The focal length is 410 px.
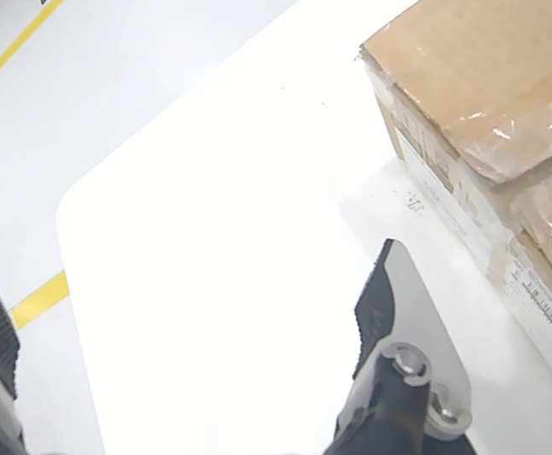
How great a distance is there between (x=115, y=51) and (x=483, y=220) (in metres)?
1.669

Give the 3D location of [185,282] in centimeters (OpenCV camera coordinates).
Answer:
(-9.8, 6.1, 44.6)

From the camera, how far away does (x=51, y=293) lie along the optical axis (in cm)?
133.4

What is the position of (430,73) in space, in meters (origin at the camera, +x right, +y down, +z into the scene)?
(0.081, -0.082, 0.239)

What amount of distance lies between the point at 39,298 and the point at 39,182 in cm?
48.8

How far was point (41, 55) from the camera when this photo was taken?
5.785 feet

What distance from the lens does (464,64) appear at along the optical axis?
23.4 centimetres

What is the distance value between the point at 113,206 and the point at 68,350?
960 millimetres

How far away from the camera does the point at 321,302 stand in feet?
1.289

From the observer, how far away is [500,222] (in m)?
0.214

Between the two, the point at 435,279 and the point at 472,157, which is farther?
the point at 435,279

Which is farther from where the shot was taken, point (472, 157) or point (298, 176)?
point (298, 176)

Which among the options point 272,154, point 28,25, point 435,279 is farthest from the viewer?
point 28,25

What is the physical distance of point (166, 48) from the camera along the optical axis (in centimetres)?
145.3

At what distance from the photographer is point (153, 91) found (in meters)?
1.415

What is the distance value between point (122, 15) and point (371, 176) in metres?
1.634

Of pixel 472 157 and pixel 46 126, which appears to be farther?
pixel 46 126

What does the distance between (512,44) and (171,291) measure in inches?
14.12

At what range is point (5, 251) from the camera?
4.871 ft

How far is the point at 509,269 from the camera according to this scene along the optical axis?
25.6cm

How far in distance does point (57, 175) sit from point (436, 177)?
5.070 ft

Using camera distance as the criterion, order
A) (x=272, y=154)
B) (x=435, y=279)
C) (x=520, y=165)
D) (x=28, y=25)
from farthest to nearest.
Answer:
(x=28, y=25)
(x=272, y=154)
(x=435, y=279)
(x=520, y=165)

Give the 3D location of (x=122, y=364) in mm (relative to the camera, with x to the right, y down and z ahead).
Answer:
(-172, 158, 444)
